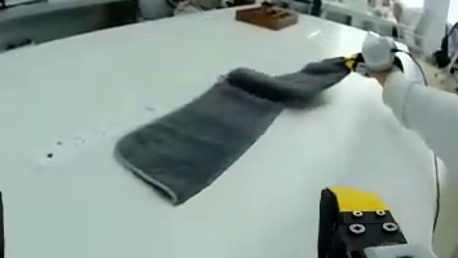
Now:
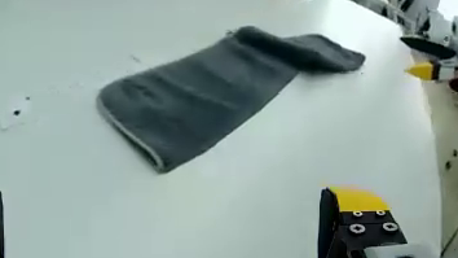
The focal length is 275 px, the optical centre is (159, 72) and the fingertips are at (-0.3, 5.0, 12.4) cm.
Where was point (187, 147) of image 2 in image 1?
[196, 182]
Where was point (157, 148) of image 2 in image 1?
[171, 185]
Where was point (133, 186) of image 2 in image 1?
[147, 221]
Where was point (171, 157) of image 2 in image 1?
[183, 191]
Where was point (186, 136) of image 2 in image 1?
[196, 174]
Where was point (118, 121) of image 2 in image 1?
[134, 166]
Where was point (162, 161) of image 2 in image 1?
[176, 195]
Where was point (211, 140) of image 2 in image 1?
[214, 175]
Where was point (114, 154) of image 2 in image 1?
[132, 193]
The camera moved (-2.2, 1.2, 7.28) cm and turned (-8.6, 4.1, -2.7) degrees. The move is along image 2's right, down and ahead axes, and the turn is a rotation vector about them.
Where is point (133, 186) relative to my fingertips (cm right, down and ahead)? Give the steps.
Match in image 1: (147, 221)
Lens distortion: too large to triangulate
Depth by eye ≈ 26.3 cm
Right of the camera ≈ -2.6 cm
Down from the camera ≈ 11.5 cm
From the fingertips = (right, down, depth) − fingertips = (-2.6, 11.5, 26.3) − (-0.3, 5.0, 12.4) = (-2.3, 6.5, 13.9) cm
Between the fingers? no
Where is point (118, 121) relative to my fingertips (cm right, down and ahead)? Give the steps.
Match in image 1: (134, 166)
Lens distortion: small
Corrected for the turn = (134, 166) rotated by (8.6, -4.1, 2.7) degrees = (112, 121)
Parallax in x = 112 − 118 = -6 px, too small to triangulate
Depth by eye ≈ 33.3 cm
Right of the camera = (x − centre x) × depth ÷ focal length = (118 − 159) × 33.3 ÷ 275 = -5.0 cm
Down from the camera = (y − centre y) × depth ÷ focal length = (121 − 72) × 33.3 ÷ 275 = 5.9 cm
From the fingertips = (right, down, depth) − fingertips = (-5.0, 5.9, 33.3) − (-0.3, 5.0, 12.4) = (-4.7, 0.9, 20.9) cm
Between the fingers? no
